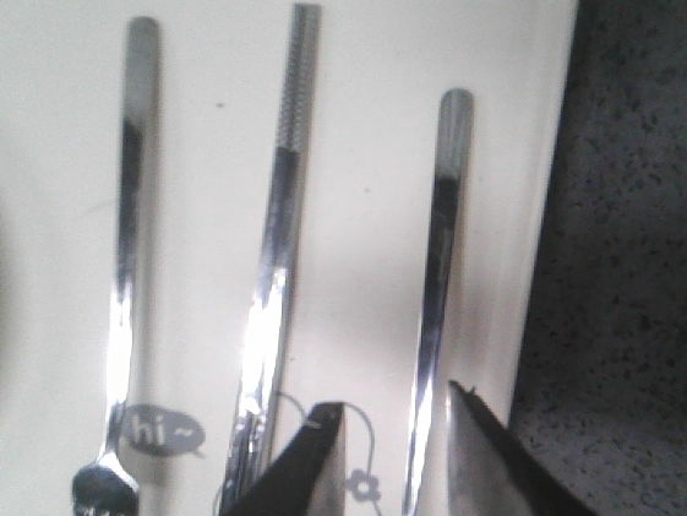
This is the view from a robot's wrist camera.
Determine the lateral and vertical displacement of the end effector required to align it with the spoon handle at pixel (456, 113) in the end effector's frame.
1.6 cm right, 5.5 cm up
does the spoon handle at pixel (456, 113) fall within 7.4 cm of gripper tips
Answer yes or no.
no
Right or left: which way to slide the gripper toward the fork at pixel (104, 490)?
left
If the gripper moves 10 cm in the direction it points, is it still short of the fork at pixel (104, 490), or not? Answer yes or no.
no
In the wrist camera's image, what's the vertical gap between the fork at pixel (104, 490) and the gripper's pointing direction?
6.6 cm down
